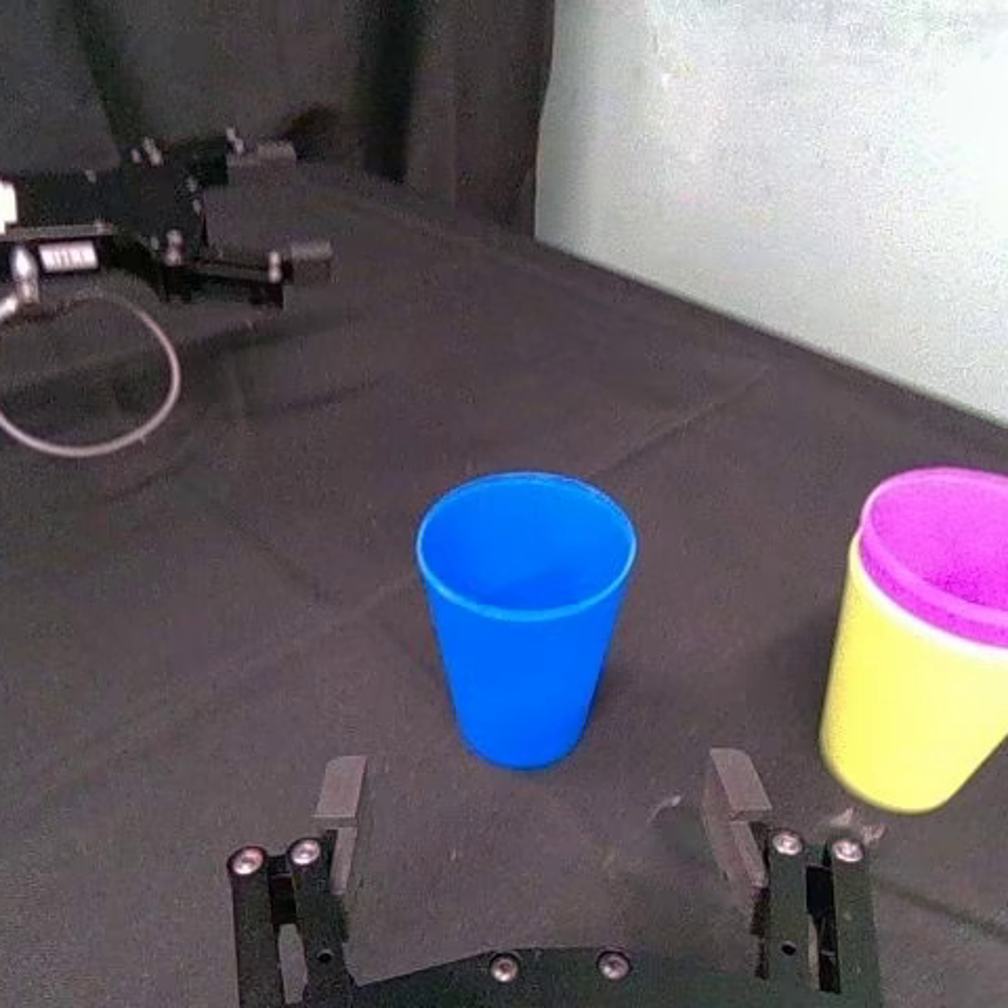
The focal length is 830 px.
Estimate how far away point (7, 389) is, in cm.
48.1
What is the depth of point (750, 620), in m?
0.329
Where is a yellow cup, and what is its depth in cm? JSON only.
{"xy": [927, 702], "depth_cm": 22.4}
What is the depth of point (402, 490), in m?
0.400
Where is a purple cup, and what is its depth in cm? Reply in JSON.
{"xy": [983, 555], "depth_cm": 25.0}
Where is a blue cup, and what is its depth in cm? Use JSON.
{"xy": [526, 555], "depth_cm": 28.1}
